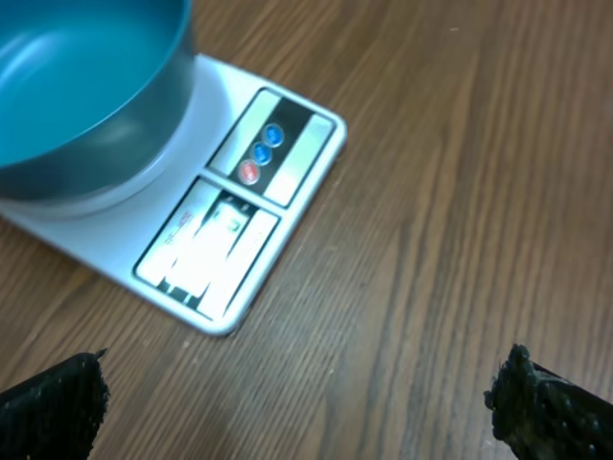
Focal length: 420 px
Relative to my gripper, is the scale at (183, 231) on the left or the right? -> left
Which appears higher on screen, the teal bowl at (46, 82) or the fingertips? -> the teal bowl at (46, 82)
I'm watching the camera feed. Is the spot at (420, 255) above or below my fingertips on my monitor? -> above
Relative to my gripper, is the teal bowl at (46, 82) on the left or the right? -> left
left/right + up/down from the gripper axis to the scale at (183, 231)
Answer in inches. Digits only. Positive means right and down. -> [-2.7, 1.2]
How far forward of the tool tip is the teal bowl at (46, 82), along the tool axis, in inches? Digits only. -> 7.8
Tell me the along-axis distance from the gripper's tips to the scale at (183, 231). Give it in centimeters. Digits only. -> 13.6
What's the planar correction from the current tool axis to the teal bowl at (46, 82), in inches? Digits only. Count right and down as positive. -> [-6.3, -1.7]
